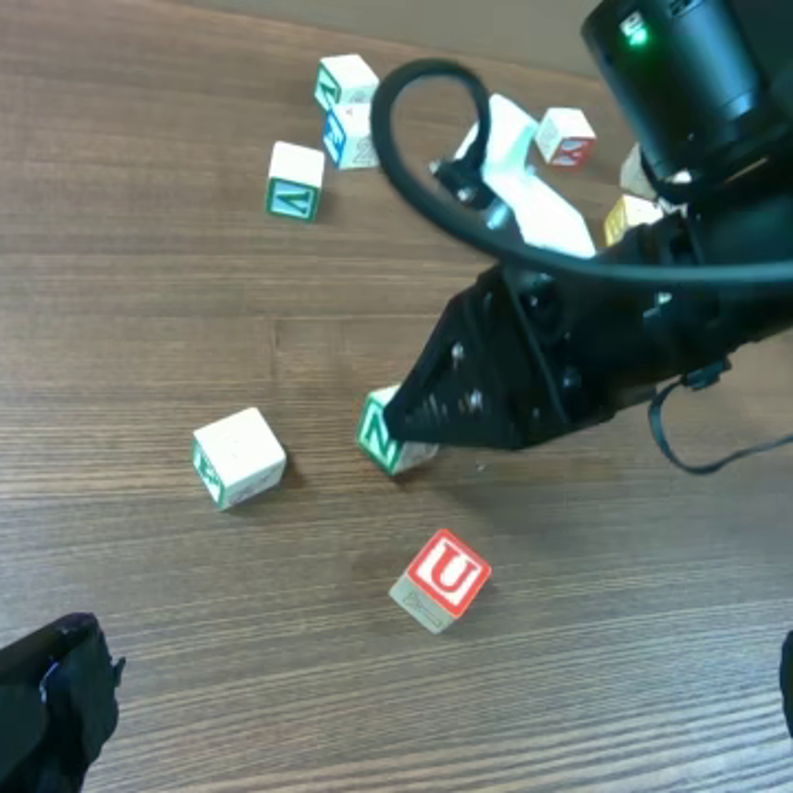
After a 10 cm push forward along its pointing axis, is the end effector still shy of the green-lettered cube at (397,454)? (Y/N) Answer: Y
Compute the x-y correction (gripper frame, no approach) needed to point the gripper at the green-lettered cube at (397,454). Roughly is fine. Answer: 3 cm left, 10 cm down
